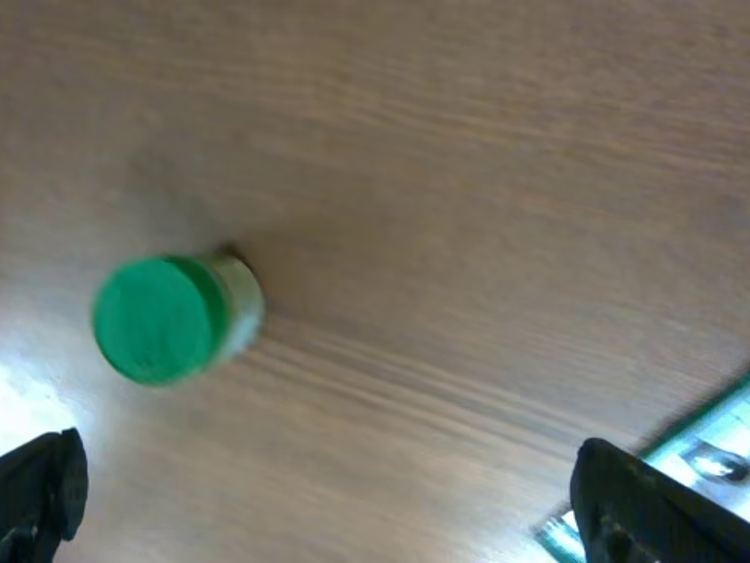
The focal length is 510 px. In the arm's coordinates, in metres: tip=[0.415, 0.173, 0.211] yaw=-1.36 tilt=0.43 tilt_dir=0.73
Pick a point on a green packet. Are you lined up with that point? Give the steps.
Green packet: at (738, 451)
Where the gripper would land: (400, 318)
Error right in the image ≈ 0.178 m
Error up in the image ≈ -0.064 m
Image right, in the arm's axes = (cos(yaw), sin(yaw)) = (cos(-1.36), sin(-1.36)) = (0.209, -0.978)
Image up, in the arm's axes = (-sin(yaw), cos(yaw)) = (0.978, 0.209)
Move = error right · image right + error up · image up = 0.178 · (0.209, -0.978) + (-0.064) · (0.978, 0.209) = (-0.025, -0.187) m
Target = tip + move = (0.415, 0.173) + (-0.025, -0.187) = (0.390, -0.014) m
Length of the move = √((-0.025)² + (-0.187)²) = 0.189 m
Lined up (within 0.02 m)? 0.189 ≥ 0.02, so no
